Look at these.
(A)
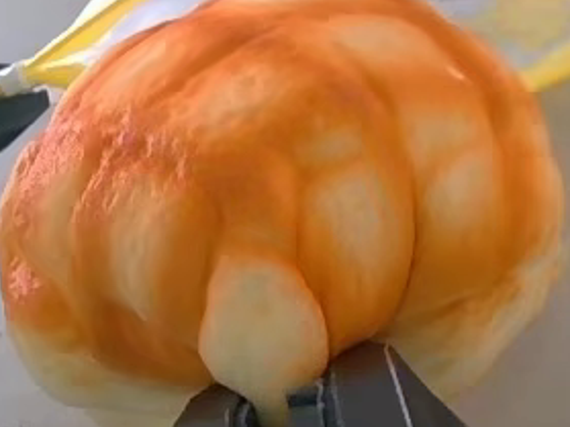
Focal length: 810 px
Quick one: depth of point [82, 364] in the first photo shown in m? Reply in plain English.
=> Somewhere near 0.094 metres.
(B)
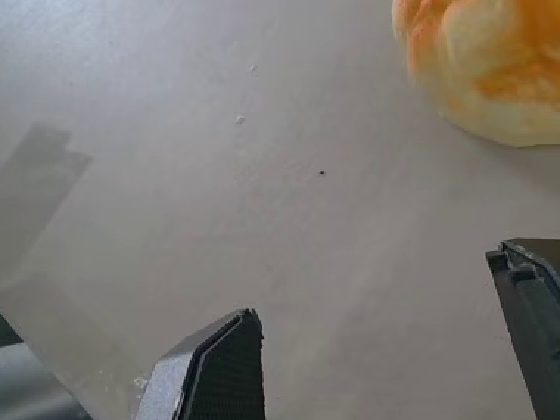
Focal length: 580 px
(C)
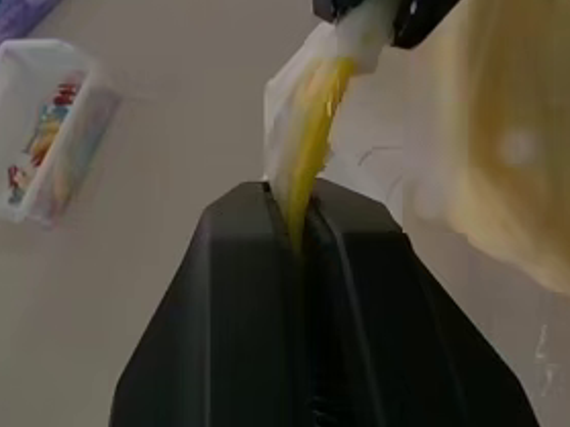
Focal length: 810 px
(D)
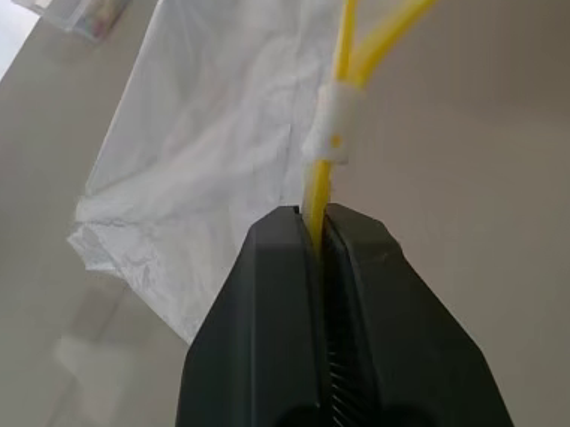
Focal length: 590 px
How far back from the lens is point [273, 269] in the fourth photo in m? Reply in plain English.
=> Looks like 0.074 metres.
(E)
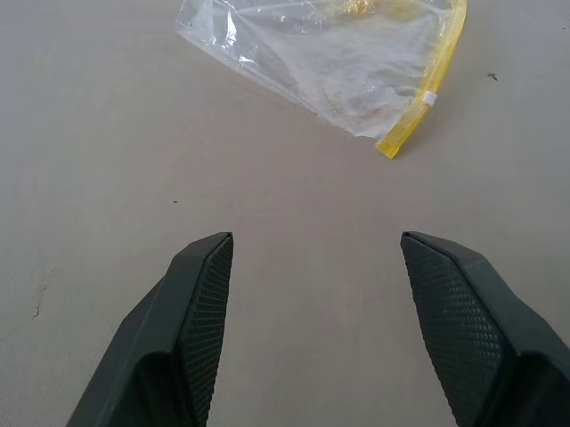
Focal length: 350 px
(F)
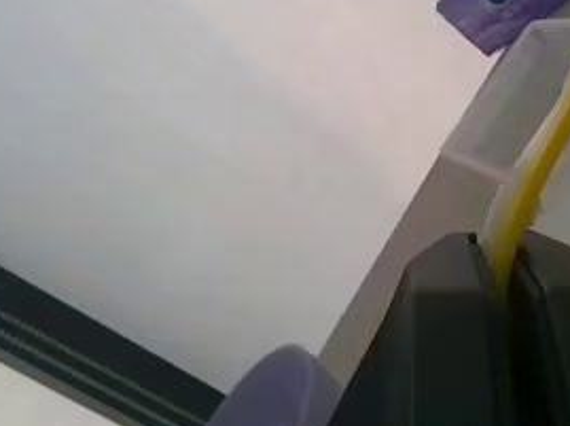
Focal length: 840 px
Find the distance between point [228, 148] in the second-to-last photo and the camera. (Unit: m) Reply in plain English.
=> 0.164 metres, roughly.
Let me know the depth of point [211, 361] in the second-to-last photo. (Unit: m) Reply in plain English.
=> Point [211, 361] in the second-to-last photo sits about 0.074 metres away.
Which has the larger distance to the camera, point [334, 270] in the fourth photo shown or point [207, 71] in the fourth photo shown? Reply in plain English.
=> Point [207, 71] in the fourth photo shown is farther.
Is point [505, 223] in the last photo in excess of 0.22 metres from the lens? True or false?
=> False
